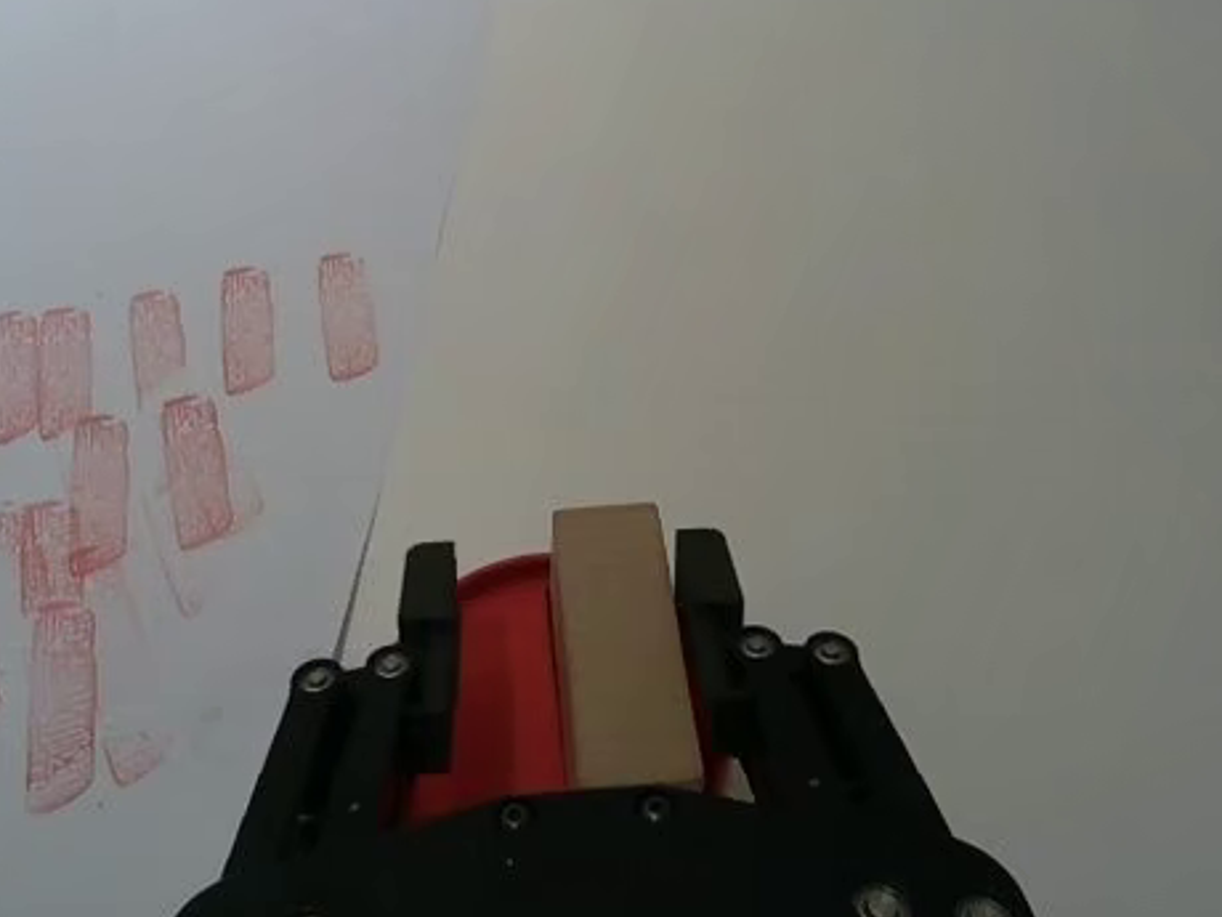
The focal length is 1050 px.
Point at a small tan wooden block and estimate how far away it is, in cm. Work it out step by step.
Location: (628, 716)
Opposite edges: (555, 657), (679, 643)
Size in the image = sqrt((679 - 555)^2 + (657 - 643)^2) = 125 px
True size: about 1.9 cm
Distance from the camera = focal length * true size / size in the image = 1050 * 1.9 / 125 = 16.0 cm
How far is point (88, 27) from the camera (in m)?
0.34
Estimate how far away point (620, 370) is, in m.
0.25
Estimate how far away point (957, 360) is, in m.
0.24
